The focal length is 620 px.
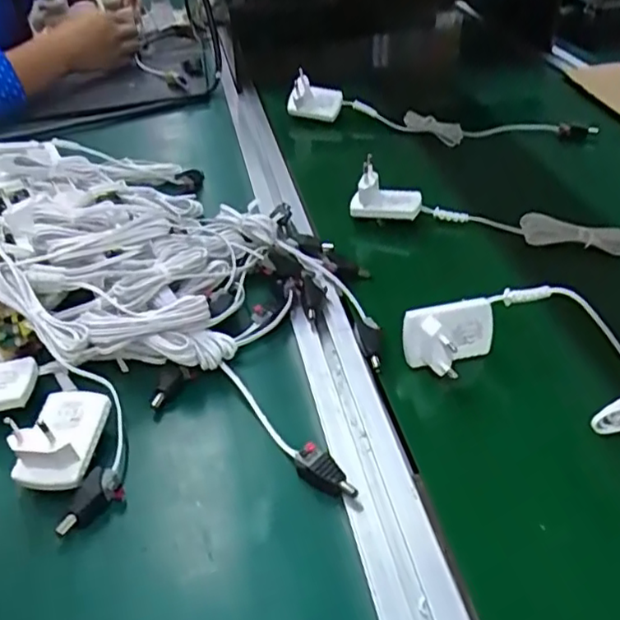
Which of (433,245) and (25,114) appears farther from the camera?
(25,114)

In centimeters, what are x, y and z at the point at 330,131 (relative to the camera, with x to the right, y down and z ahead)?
(2.4, -21.1, 73.5)

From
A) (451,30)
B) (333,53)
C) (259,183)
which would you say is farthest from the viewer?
(451,30)

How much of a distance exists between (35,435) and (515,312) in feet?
0.99

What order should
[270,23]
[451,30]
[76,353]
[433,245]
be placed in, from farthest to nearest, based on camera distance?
[451,30] → [270,23] → [433,245] → [76,353]

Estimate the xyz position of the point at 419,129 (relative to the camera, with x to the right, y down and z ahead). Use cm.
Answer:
(12.3, -20.2, 69.7)

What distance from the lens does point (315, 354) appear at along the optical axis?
42.5 cm

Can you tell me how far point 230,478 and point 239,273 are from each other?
16.1 cm

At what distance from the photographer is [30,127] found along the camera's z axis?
752mm

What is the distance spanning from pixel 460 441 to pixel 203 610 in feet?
0.67

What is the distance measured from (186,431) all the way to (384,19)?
2.963 ft

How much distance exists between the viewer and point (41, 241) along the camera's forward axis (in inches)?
17.44

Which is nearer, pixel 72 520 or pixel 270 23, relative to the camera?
pixel 72 520

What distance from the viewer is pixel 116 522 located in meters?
0.34

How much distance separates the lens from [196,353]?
1.312 ft

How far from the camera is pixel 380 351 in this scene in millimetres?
416

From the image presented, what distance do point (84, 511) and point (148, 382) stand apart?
96 millimetres

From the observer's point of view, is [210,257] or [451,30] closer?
[210,257]

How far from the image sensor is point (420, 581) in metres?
0.30

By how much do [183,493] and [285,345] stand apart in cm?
13.6

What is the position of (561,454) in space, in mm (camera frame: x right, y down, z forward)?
(169, 97, 419)

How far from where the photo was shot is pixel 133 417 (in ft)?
1.26

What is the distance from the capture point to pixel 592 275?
1.729 feet
